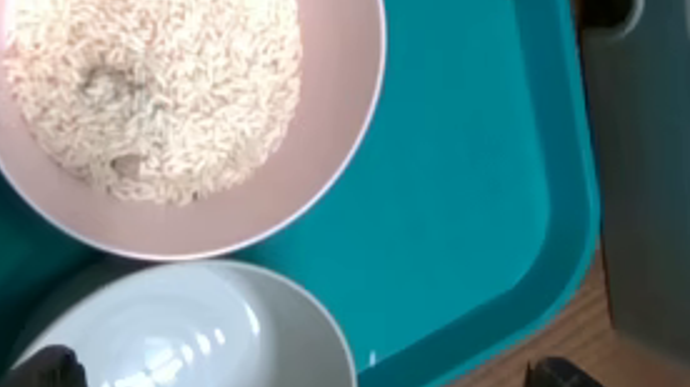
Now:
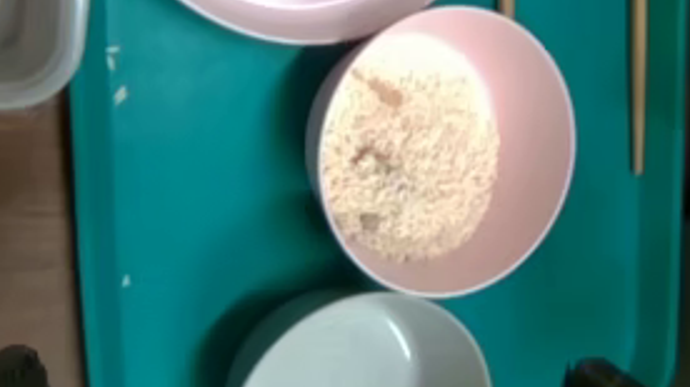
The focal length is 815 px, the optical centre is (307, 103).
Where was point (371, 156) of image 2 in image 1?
[103, 77]
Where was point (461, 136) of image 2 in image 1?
[234, 12]
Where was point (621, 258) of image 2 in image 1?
[509, 102]
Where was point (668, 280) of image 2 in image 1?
[573, 115]
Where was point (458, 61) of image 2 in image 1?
out of view
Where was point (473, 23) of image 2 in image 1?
out of view
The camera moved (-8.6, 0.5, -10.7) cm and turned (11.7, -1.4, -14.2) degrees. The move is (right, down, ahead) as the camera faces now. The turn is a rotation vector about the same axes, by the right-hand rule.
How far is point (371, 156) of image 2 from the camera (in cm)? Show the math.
Same point in image 1: (103, 77)
Lens distortion: small
With the camera's turn undone = (103, 77) rotated by (-11.7, 1.4, 14.2) degrees = (114, 195)
Shift in x = 114 − 371 = -257 px
Pixels from centre = 114 − 307 = -193 px
Depth = (focal length × move right − pixels from centre × move ahead) ÷ shift = (815 × (-8.6) − (-193) × (-10.7)) ÷ (-257) = (-7009 − 2065.1) ÷ (-257) = -9074.1 ÷ (-257) = 35.3 cm
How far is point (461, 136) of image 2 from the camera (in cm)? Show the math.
Same point in image 1: (234, 12)
Lens distortion: small
With the camera's turn undone = (234, 12) rotated by (-11.7, 1.4, 14.2) degrees = (258, 165)
Shift in x = 258 − 461 = -203 px
Pixels from centre = 258 − 307 = -49 px
Depth = (focal length × move right − pixels from centre × move ahead) ÷ shift = (815 × (-8.6) − (-49) × (-10.7)) ÷ (-203) = (-7009 − 524.3) ÷ (-203) = -7533.3 ÷ (-203) = 37.1 cm
